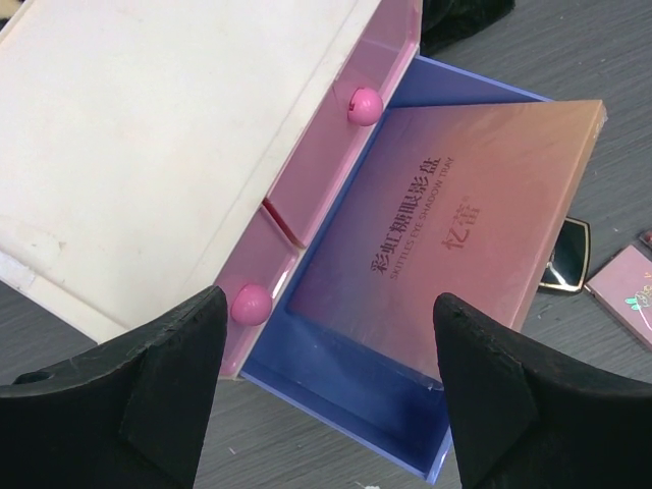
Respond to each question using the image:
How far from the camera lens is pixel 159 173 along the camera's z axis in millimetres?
184

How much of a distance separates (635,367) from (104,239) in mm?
389

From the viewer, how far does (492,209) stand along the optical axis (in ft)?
0.792

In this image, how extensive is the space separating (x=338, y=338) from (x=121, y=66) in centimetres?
18.9

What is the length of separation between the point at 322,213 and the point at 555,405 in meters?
0.189

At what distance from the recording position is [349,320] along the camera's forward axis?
266mm

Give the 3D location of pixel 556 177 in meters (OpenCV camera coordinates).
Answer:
(0.121, -0.035, 0.227)

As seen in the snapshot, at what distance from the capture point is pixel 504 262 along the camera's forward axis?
0.732 ft

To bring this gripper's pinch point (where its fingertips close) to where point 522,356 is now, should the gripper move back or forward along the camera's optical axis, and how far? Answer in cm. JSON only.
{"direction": "back", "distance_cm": 6.2}

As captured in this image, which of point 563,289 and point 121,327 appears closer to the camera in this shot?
point 121,327

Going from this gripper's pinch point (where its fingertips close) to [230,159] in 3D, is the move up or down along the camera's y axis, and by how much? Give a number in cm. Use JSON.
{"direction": "up", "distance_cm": 5.4}

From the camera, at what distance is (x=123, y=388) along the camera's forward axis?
3.05 inches

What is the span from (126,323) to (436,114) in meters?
0.236

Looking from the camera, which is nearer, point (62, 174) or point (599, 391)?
point (599, 391)

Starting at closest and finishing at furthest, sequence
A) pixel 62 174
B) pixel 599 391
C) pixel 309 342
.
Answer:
pixel 599 391 < pixel 62 174 < pixel 309 342

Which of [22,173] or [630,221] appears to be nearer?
[22,173]

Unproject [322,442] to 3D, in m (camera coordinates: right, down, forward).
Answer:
(-0.003, 0.165, 0.365)

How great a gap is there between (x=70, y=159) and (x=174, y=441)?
145mm

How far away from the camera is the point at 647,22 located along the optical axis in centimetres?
43.1

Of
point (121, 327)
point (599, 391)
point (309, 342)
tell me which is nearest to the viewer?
point (599, 391)

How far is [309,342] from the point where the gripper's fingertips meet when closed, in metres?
0.162

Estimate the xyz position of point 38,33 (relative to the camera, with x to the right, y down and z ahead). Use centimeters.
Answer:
(-14.2, -10.4, 21.8)

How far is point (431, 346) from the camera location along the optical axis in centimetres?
22.7

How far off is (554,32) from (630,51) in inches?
2.88

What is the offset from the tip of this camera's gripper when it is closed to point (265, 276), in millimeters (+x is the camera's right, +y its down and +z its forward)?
(-30, -3, 65)

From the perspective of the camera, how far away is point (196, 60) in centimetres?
19.8

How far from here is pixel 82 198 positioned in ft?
0.611
